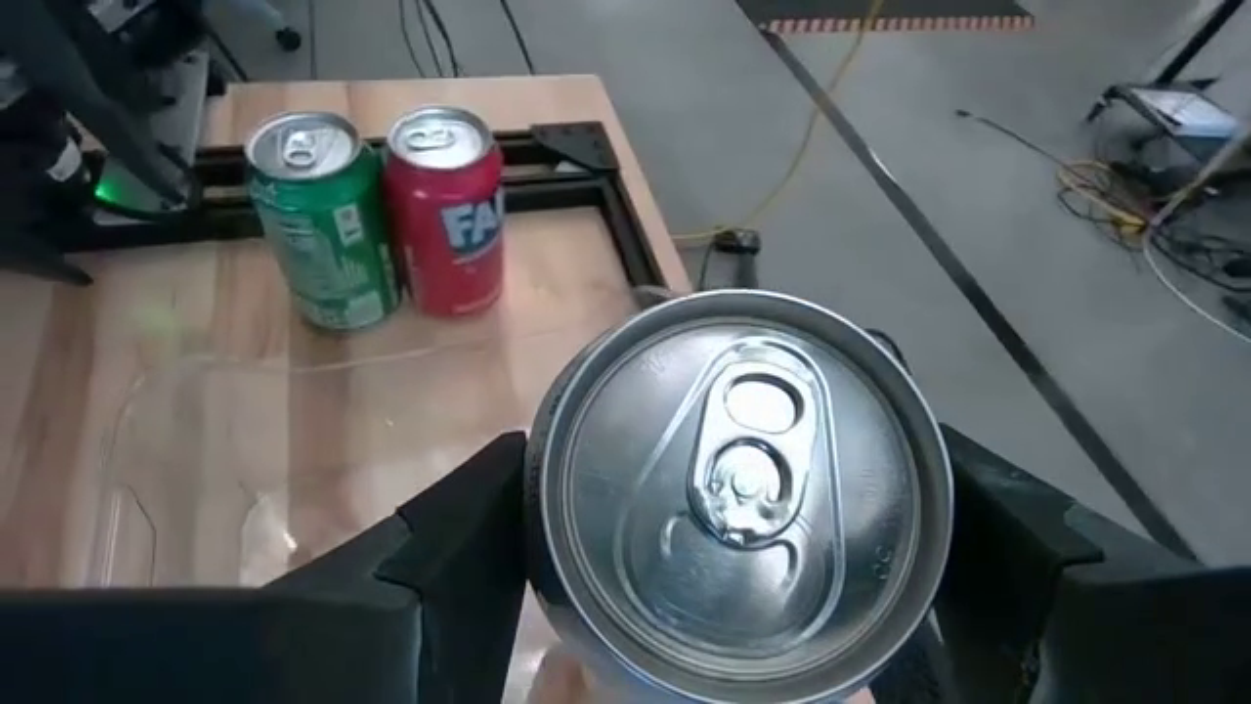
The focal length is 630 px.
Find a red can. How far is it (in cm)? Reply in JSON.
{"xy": [450, 186], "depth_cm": 32.8}
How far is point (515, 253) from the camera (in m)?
0.465
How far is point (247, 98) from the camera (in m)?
0.516
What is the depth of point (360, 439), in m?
0.362
